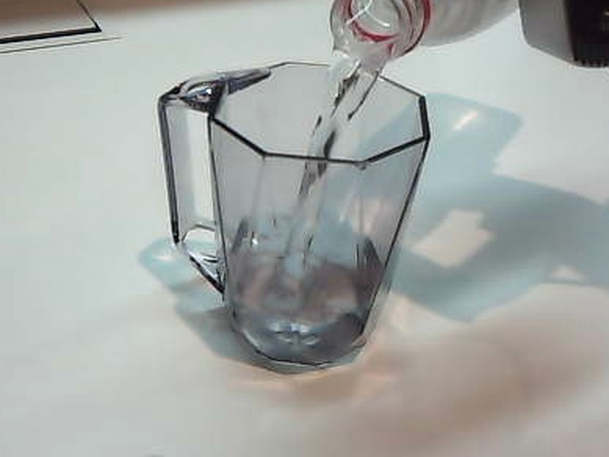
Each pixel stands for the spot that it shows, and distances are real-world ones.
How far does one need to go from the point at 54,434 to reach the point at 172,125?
12.7 cm

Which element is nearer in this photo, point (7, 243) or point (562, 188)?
point (7, 243)

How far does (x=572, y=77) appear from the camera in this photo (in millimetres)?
547

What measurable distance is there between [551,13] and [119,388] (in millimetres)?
208

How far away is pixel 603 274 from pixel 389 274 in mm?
131

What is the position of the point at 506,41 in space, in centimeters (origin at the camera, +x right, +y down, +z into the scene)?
(16.5, -15.4, 60.1)

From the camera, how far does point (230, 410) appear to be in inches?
10.77

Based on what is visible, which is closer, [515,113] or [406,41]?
[406,41]

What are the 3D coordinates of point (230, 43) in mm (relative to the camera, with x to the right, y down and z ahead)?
(-59, -150, 565)

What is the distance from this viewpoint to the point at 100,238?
0.352m

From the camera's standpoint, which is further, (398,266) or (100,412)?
(398,266)

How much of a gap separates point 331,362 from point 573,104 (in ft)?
1.013

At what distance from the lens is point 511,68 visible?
55.5 cm

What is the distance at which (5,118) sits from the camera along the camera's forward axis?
1.457ft

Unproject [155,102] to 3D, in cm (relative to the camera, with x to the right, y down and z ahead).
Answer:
(-10.1, -8.6, 47.6)

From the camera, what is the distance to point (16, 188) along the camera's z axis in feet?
1.250

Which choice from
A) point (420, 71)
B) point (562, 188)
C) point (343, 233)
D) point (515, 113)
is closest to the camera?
point (343, 233)

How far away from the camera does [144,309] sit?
31.3 centimetres

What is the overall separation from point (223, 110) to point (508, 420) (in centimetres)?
16.0

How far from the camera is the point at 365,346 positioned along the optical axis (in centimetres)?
30.7

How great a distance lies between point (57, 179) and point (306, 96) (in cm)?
17.7

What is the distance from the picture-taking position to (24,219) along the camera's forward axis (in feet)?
1.178

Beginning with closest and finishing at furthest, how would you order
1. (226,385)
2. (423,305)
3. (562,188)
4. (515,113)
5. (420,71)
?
(226,385)
(423,305)
(562,188)
(515,113)
(420,71)
